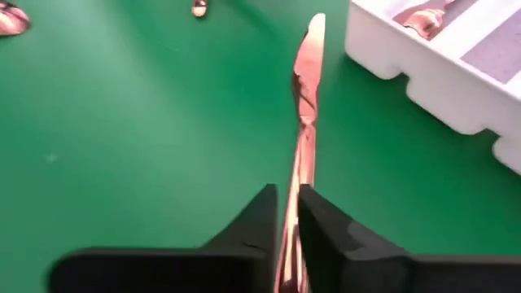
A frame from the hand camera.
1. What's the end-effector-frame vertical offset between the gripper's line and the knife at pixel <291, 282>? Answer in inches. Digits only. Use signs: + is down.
+1.7
